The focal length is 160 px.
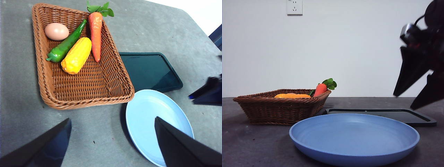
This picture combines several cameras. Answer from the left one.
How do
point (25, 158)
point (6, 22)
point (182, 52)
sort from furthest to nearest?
1. point (182, 52)
2. point (6, 22)
3. point (25, 158)

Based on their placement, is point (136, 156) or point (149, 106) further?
point (149, 106)

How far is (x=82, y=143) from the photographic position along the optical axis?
314mm

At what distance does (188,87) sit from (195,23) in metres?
0.657

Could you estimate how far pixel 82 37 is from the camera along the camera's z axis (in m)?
0.477

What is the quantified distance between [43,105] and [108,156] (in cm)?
17.0

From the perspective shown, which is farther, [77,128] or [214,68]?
[214,68]

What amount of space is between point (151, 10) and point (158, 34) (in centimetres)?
20.1

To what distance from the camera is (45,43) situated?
38.0 centimetres

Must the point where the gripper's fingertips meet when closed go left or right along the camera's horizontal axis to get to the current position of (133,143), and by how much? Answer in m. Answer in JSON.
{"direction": "right", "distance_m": 0.043}

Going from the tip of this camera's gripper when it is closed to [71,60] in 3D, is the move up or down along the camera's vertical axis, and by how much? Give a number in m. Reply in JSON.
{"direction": "up", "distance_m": 0.080}

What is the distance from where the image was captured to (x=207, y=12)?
1.063m

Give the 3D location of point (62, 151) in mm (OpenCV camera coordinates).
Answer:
(-34, 45, 106)

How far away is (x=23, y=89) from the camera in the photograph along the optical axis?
0.328 meters

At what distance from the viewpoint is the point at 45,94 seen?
0.895ft

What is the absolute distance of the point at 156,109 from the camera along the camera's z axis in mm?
442

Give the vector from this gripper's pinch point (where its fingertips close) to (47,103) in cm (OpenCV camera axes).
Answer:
(-11.3, 0.4, 14.6)

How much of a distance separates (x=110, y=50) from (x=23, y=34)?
0.750 feet

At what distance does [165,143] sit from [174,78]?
507mm

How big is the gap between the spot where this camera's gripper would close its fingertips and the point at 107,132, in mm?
240

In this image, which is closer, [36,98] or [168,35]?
[36,98]

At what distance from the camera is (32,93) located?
0.330 metres

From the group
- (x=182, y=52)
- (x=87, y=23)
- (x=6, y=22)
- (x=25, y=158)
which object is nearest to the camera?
(x=25, y=158)

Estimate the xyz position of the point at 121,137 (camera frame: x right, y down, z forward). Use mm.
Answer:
(18, 121, 356)

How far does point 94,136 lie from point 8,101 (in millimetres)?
179

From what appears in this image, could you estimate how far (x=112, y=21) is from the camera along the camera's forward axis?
2.031 feet

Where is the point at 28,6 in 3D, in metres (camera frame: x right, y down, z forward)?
(-0.258, -0.233, 0.475)
